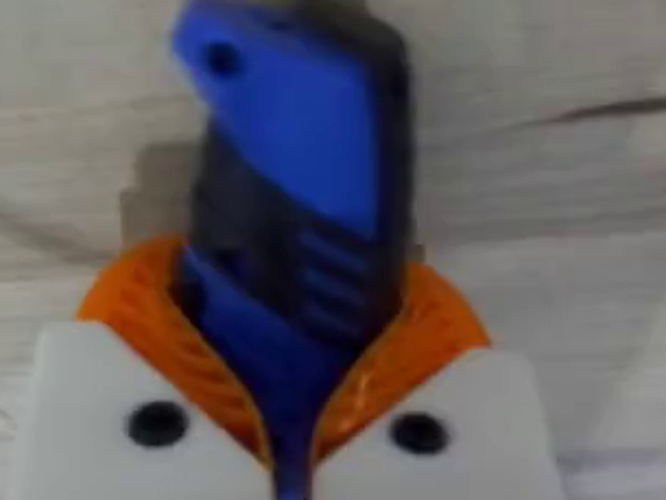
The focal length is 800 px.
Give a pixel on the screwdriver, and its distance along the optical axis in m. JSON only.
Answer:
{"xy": [293, 151], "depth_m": 0.168}

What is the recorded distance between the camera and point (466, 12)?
0.170 metres

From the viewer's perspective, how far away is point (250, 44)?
0.518 ft

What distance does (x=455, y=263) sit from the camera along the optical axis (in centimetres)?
20.5

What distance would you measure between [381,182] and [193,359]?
5.5cm

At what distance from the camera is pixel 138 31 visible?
16.5cm

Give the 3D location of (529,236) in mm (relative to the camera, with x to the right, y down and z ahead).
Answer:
(48, -3, 202)

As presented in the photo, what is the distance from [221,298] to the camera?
6.86 inches

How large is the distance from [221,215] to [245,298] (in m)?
0.019

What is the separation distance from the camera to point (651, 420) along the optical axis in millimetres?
242

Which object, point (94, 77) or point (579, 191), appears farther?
point (579, 191)

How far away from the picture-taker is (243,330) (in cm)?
17.5

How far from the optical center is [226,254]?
172 mm

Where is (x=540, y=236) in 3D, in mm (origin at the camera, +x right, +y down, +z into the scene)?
(51, -3, 203)

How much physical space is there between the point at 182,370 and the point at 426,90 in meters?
0.081

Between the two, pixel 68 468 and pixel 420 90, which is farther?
pixel 420 90

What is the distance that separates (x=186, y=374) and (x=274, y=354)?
2.1cm

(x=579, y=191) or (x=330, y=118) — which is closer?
(x=330, y=118)
